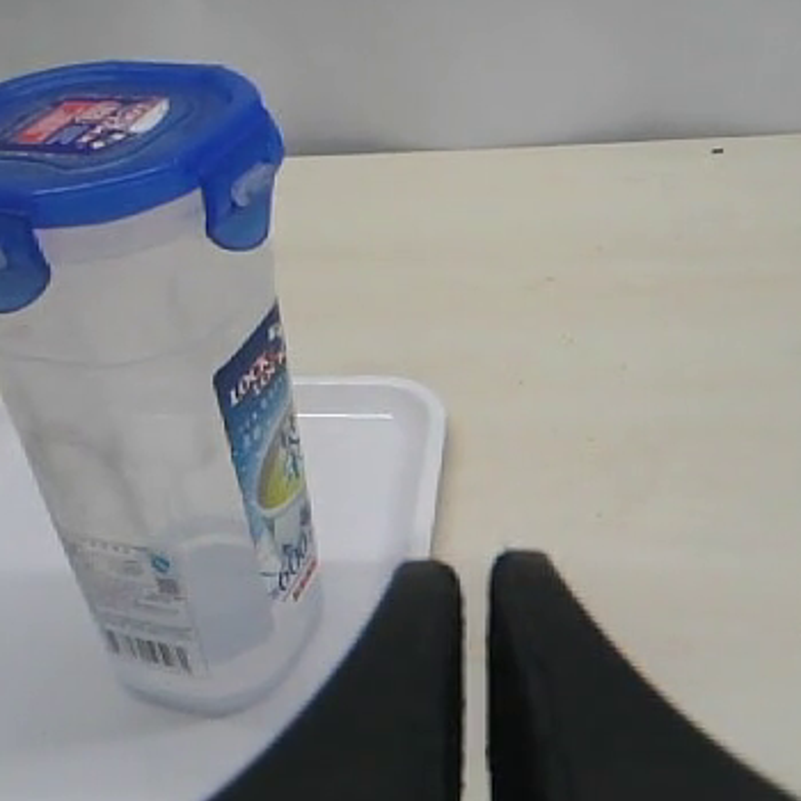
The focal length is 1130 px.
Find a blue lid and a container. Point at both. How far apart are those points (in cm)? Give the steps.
Blue lid: pixel (88, 145), depth ≈ 25.8 cm
Container: pixel (92, 202), depth ≈ 23.8 cm
Difference in the image plane ≈ 1.7 cm
Depth difference = 25.8 - 23.8 = 2.0 cm
Straight-line distance = sqrt(difference in the image plane^2 + depth difference^2) = sqrt(1.7^2 + 2.0^2) = 2.6 cm
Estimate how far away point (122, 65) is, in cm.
30.3
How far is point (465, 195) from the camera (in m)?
0.632
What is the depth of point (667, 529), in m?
0.394
